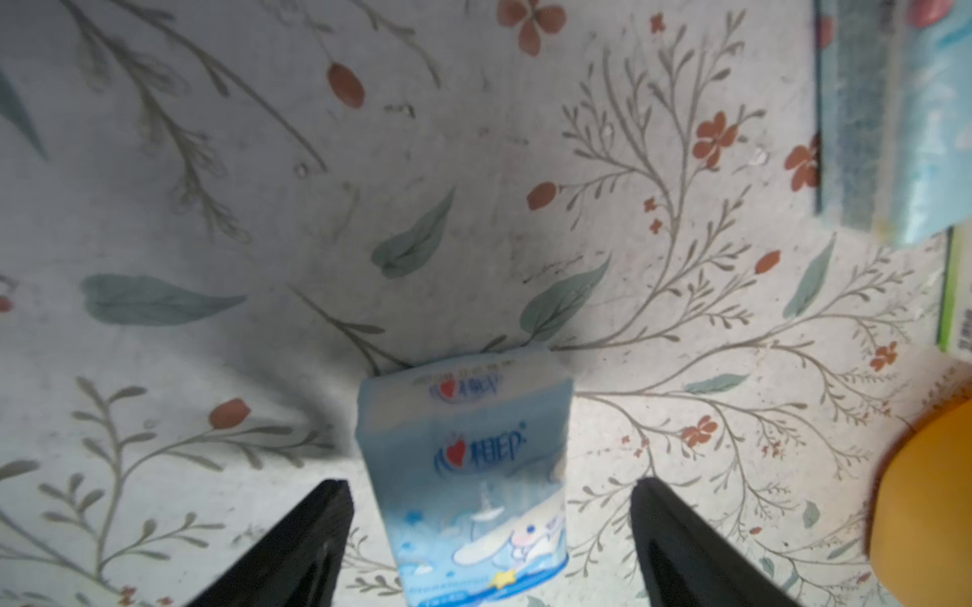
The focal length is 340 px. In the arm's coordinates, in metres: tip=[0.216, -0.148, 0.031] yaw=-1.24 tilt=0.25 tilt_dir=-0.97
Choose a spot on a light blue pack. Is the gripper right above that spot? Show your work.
Light blue pack: pixel (462, 473)
Going straight down, the gripper lands at: (484, 495)
Error right in the picture ≈ -0.008 m
Error up in the picture ≈ 0.021 m
Picture right, in the arm's axes = (cos(yaw), sin(yaw)) = (cos(-1.24), sin(-1.24)) = (0.325, -0.946)
Picture up, in the arm's axes = (-sin(yaw), cos(yaw)) = (0.946, 0.325)
Move = error right × picture right + error up × picture up = -0.008 × (0.325, -0.946) + 0.021 × (0.946, 0.325) = (0.017, 0.014) m
New position = tip + move = (0.216, -0.148) + (0.017, 0.014) = (0.233, -0.134) m
Distance to move = √(0.017² + 0.014²) = 0.022 m
Lined up (within 0.02 m)? 0.022 ≥ 0.02, so no
